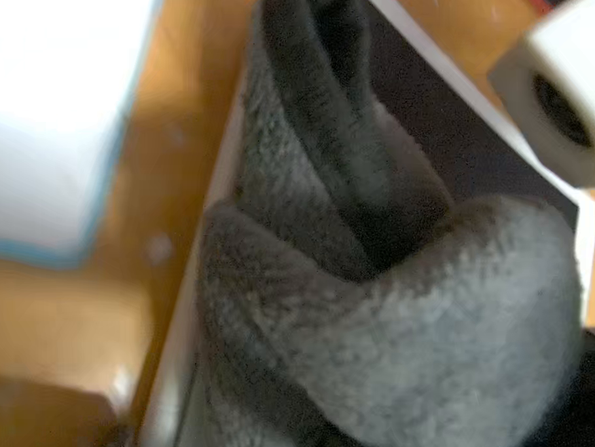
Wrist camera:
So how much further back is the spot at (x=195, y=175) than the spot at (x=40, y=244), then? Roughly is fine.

The distance from the camera to the spot at (x=195, y=175) exceeds that to the spot at (x=40, y=244) by 1 in.

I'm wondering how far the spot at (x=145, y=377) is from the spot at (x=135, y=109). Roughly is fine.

The Euclidean distance from the spot at (x=135, y=109) to the spot at (x=145, y=377) measures 2 in.

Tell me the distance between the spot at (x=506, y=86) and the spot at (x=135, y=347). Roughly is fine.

The distance separating the spot at (x=506, y=86) and the spot at (x=135, y=347) is roughly 4 in.

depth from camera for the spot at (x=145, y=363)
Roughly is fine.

From the viewpoint of this photo, the spot at (x=145, y=363) is 4 in away.

